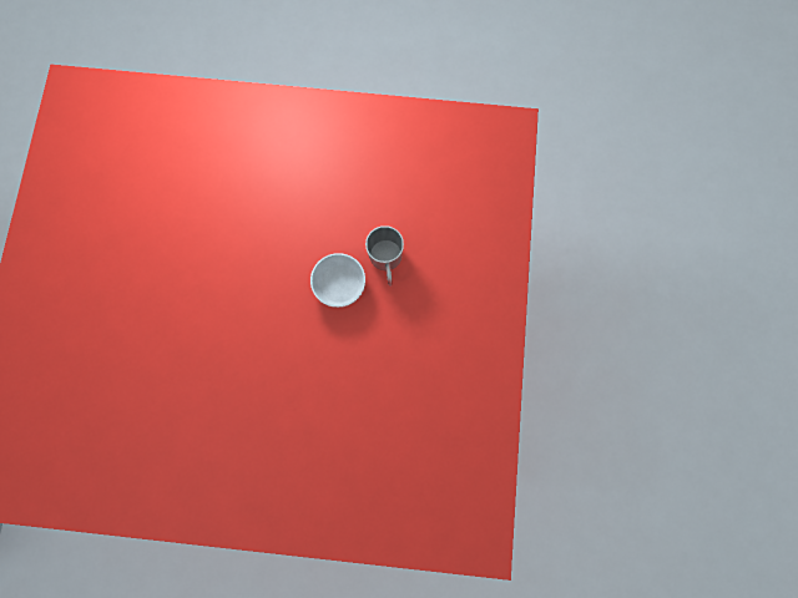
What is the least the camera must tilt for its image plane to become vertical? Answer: about 80 deg
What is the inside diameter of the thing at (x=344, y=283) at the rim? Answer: about 4.3 inches
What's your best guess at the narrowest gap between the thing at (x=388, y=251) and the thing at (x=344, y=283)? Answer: about 0.9 inches
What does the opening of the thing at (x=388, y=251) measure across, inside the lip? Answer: about 2.9 inches
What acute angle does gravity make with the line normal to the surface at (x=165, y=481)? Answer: about 0 deg
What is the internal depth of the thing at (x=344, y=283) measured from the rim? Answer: about 1.5 inches
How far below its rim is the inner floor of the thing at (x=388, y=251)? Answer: about 3.3 inches
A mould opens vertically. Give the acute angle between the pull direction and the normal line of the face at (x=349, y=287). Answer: about 1 deg
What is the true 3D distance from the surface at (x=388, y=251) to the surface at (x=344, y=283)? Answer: about 4.8 inches
